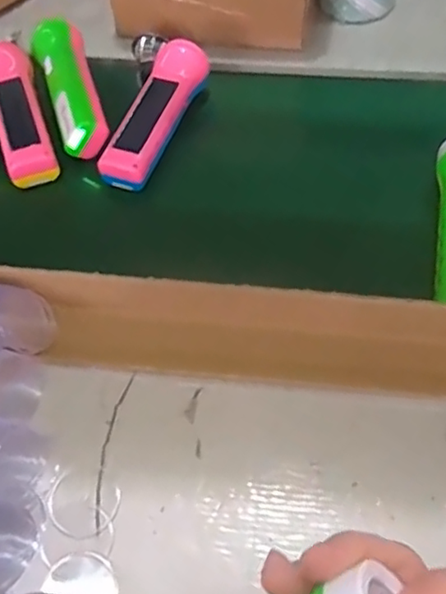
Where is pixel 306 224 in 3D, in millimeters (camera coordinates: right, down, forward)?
(79, -68, 585)

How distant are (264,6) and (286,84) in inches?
3.00

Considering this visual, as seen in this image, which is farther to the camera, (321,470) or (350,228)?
(350,228)

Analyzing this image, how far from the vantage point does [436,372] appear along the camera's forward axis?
42.0 centimetres

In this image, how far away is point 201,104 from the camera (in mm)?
613

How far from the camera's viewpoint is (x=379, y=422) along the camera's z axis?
41.7 centimetres

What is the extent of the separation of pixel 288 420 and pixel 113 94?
41.7 centimetres

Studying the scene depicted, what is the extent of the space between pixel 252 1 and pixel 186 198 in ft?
0.665

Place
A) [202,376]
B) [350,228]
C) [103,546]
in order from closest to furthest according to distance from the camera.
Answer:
1. [103,546]
2. [202,376]
3. [350,228]

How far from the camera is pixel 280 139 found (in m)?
0.605

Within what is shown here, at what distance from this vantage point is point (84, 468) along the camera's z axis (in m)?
0.411

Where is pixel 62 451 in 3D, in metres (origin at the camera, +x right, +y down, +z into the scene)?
(-0.107, 0.104, 0.417)

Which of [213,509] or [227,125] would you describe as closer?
[213,509]

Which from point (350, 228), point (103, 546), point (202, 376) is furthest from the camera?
point (350, 228)

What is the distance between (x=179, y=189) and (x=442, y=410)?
0.320 meters

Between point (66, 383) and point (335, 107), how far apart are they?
37.0cm

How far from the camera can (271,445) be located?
0.415m

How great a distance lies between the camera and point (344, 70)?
62.2 cm

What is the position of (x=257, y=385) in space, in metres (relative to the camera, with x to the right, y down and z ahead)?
(0.024, 0.062, 0.437)

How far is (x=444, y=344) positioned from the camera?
16.43 inches

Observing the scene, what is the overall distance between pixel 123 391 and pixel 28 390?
0.213 ft

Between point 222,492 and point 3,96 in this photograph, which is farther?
point 3,96

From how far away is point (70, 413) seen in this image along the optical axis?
0.432 metres
